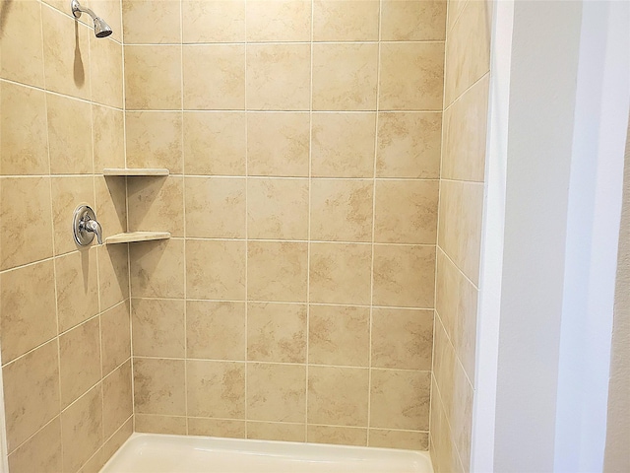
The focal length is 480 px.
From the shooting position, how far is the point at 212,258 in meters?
1.83

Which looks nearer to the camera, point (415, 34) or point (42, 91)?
point (42, 91)

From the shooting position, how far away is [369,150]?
1.73 meters

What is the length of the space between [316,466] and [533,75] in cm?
154

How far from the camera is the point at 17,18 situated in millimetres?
1219

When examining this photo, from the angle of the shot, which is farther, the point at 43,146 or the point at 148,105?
the point at 148,105

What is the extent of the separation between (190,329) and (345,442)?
29.0 inches

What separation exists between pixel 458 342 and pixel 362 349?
623mm

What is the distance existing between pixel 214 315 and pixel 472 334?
42.5 inches

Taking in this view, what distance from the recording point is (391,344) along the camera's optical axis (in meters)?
1.80

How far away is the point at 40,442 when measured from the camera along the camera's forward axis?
1344mm

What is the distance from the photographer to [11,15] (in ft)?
3.92

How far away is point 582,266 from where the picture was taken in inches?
31.6

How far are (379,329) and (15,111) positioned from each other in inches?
52.3

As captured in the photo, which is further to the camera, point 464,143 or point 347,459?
point 347,459

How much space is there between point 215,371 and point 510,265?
1.34m

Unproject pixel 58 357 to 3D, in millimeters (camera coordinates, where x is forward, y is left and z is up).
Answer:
(1414, 750, -353)

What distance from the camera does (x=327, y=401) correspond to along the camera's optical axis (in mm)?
1846

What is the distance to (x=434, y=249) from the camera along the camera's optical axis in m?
1.75

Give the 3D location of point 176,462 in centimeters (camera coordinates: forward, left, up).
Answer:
(181, 52, -85)

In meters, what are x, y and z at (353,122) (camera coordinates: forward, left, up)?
(1.72, -0.14, 0.41)
